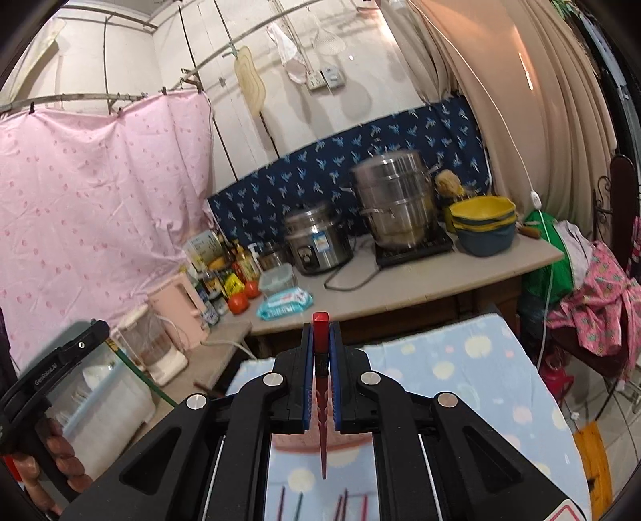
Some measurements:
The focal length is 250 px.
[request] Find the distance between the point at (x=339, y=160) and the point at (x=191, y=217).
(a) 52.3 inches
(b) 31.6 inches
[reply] b
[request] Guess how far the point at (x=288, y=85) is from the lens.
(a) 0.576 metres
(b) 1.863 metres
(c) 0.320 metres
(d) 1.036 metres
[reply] d
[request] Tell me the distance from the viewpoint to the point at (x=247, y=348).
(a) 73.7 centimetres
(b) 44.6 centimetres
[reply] a
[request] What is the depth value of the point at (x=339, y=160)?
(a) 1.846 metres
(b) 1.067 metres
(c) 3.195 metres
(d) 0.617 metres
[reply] b
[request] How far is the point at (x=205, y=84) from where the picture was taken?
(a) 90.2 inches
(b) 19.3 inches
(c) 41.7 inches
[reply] c
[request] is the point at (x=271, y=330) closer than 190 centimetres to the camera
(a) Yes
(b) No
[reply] a
